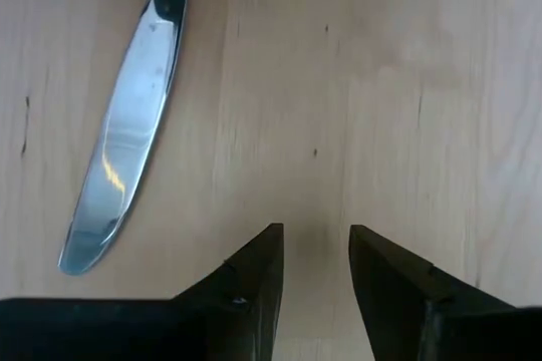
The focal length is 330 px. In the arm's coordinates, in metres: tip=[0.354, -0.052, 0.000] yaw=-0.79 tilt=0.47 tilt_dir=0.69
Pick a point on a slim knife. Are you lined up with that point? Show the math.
Slim knife: at (144, 83)
Spot straight below the gripper: (304, 239)
Gap right in the image ≈ -0.057 m
Gap up in the image ≈ 0.055 m
Image right, in the arm's axes = (cos(yaw), sin(yaw)) = (cos(-0.79), sin(-0.79)) = (0.704, -0.710)
Image up, in the arm's axes = (-sin(yaw), cos(yaw)) = (0.710, 0.704)
Move = gap right * image right + gap up * image up = -0.057 * (0.704, -0.710) + 0.055 * (0.710, 0.704) = (-0.001, 0.079) m
New position = tip + move = (0.354, -0.052) + (-0.001, 0.079) = (0.353, 0.027) m
Distance to move = sqrt((-0.001)^2 + 0.079^2) = 0.079 m
Lined up (within 0.02 m)? 0.079 >= 0.02, so no
